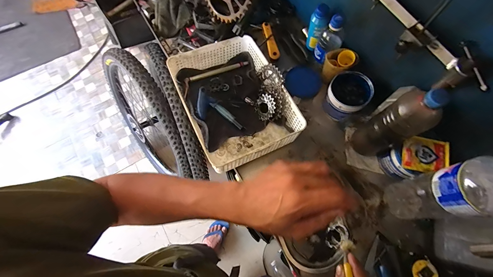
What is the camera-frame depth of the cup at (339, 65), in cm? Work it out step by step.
Edge pixels: (322, 77), (357, 53)
Actual span across the line of sight ≈ 11.4 cm
Span in the image = sqrt((357 - 322)^2 + (77 - 53)^2) = 42 px
Focal length ≈ 240 px
Depth = focal length * actual span / span in the image = 240 * 11.4 / 42 = 65.1 cm
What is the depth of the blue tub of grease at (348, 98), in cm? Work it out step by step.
Edge pixels: (327, 114), (366, 76)
Actual span across the line of sight ≈ 14.0 cm
Span in the image = sqrt((366 - 327)^2 + (114 - 76)^2) = 54 px
Depth = focal length * actual span / span in the image = 240 * 14.0 / 54 = 62.2 cm
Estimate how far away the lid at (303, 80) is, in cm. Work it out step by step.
Edge pixels: (284, 82), (322, 82)
Actual span across the line of sight ≈ 11.0 cm
Span in the image = 322 - 284 = 38 px
Depth = focal length * actual span / span in the image = 240 * 11.0 / 38 = 69.5 cm
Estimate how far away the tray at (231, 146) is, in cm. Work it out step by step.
Edge pixels: (210, 43), (263, 156)
Actual span across the line of sight ≈ 32.6 cm
Span in the image = sqrt((263 - 210)^2 + (156 - 43)^2) = 125 px
Depth = focal length * actual span / span in the image = 240 * 32.6 / 125 = 62.6 cm
